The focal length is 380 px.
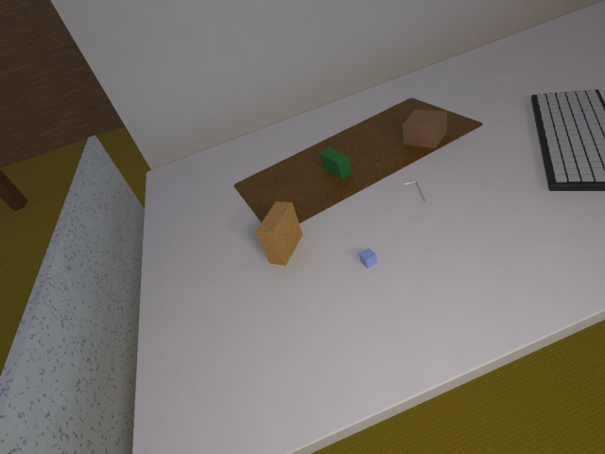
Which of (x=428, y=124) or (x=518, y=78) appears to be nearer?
(x=428, y=124)

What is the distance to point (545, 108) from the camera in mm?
831

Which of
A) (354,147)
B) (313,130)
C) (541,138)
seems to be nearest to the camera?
(541,138)

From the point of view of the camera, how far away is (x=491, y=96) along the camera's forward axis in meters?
0.960

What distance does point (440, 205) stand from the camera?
0.706 meters

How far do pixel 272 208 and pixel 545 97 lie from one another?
2.265 feet

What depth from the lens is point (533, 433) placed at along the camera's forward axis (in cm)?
97.3

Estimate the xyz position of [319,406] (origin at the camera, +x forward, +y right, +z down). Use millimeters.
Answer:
(482, 22, 230)

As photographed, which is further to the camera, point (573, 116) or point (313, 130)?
point (313, 130)

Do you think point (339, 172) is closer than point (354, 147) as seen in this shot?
Yes

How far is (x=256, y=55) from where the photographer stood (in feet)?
3.718

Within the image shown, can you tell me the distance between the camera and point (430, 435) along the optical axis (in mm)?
1027

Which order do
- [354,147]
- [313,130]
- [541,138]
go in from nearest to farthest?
[541,138] < [354,147] < [313,130]

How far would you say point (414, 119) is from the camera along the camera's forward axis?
2.810 ft

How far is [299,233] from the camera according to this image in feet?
2.371

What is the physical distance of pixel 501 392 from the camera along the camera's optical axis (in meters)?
1.064

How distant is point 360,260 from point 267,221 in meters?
0.175

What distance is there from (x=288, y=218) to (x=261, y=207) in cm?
17.5

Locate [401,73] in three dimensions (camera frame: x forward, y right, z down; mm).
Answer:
(1307, 344, -534)

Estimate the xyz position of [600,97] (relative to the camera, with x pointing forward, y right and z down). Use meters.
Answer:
(0.815, 0.647, -0.280)

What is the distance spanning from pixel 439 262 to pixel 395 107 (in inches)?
22.98

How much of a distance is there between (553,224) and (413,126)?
1.174 ft

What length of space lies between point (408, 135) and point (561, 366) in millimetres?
814
